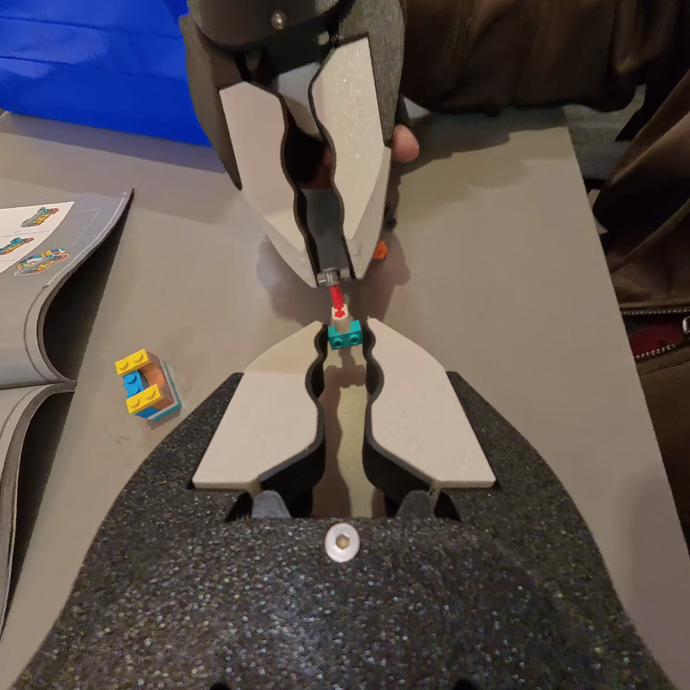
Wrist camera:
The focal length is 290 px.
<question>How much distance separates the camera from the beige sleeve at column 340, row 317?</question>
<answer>about 135 millimeters</answer>
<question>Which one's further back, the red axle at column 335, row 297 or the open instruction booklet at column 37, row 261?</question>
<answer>the open instruction booklet</answer>
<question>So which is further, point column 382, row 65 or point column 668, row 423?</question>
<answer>point column 668, row 423</answer>
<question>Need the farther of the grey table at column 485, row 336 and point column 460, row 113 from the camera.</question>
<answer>point column 460, row 113</answer>
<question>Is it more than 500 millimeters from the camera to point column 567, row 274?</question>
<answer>no</answer>
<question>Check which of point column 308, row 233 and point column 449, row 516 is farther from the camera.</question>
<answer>point column 308, row 233</answer>
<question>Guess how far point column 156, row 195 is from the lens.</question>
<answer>about 243 millimeters</answer>
